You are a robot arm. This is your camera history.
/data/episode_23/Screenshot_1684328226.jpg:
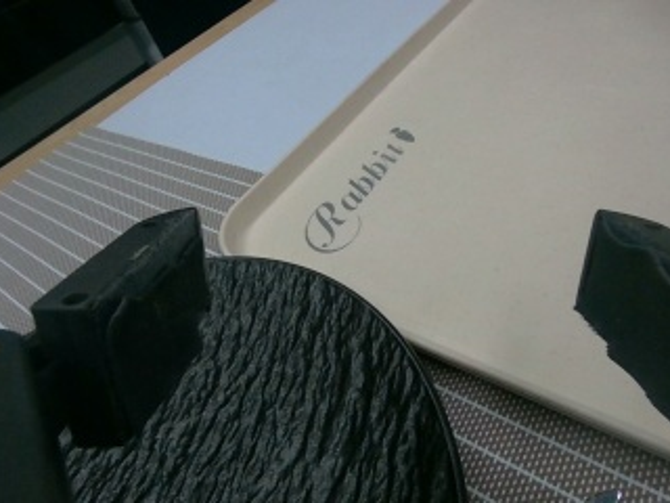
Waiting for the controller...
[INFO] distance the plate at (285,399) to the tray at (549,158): 171 mm
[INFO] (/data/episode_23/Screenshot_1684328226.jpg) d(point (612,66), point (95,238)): 331 mm
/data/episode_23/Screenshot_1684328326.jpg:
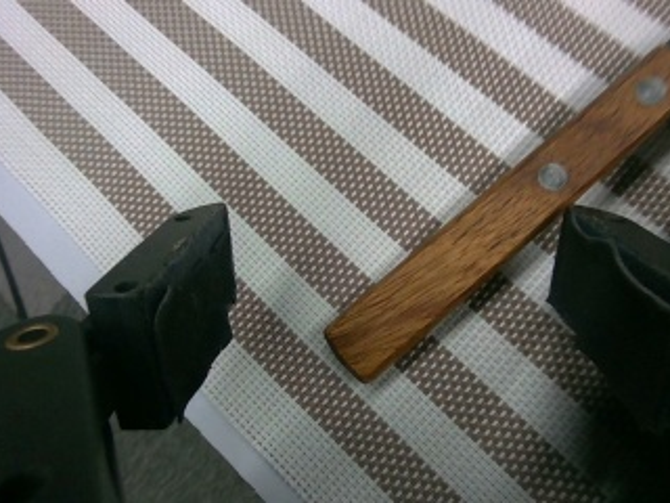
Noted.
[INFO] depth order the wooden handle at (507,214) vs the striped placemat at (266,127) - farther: The striped placemat
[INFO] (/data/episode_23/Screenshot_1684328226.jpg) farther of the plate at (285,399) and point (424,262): Point (424,262)
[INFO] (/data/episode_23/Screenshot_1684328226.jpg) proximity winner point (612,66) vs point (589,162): Point (589,162)
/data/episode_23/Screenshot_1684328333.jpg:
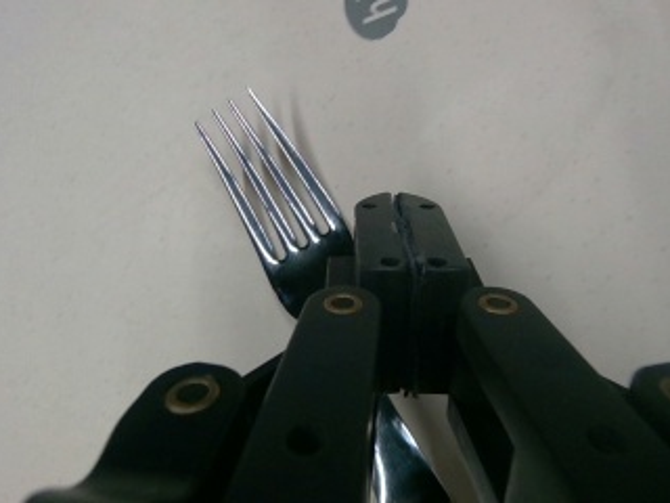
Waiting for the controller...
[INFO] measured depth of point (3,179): 162 mm
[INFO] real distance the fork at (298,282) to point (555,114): 74 mm
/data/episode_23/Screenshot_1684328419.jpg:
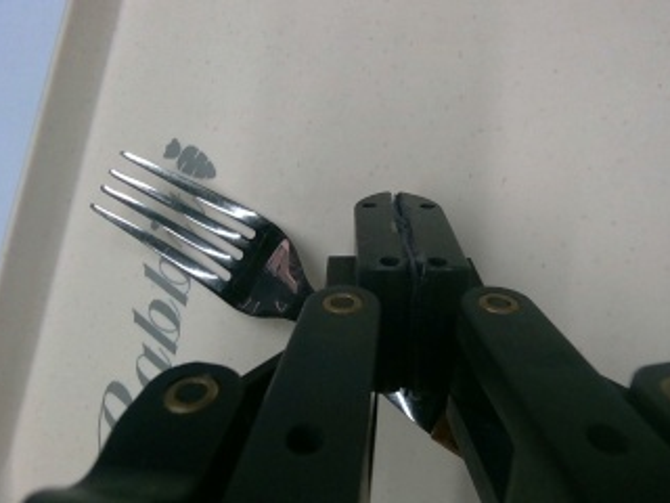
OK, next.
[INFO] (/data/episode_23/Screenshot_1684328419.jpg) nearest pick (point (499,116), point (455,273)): Point (455,273)
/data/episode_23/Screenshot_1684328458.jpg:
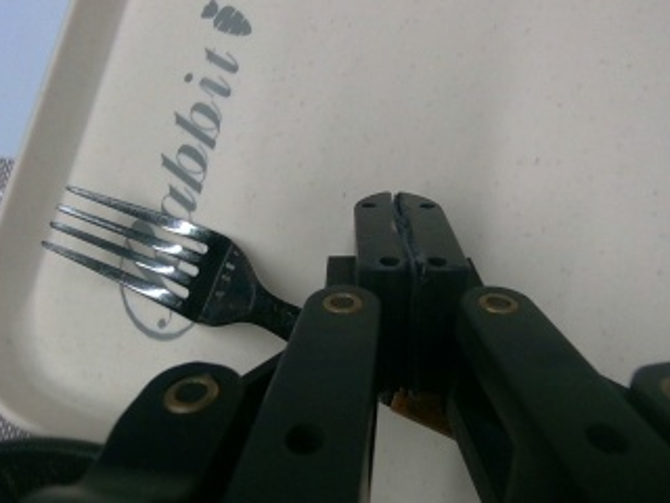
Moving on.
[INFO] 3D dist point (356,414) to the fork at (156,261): 97 mm
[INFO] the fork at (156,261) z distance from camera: 134 mm
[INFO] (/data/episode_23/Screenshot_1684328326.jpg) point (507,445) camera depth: 99 mm
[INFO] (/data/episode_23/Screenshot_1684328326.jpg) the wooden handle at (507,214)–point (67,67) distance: 135 mm
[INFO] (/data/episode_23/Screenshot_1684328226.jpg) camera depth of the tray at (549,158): 223 mm
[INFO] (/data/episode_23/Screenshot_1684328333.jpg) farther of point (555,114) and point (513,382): Point (555,114)
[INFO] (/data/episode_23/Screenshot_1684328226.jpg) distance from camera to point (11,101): 1431 mm
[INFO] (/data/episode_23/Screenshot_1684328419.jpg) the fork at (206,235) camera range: 131 mm
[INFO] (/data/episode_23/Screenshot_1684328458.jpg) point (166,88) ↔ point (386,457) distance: 124 mm
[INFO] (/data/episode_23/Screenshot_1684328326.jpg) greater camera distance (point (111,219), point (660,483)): Point (111,219)
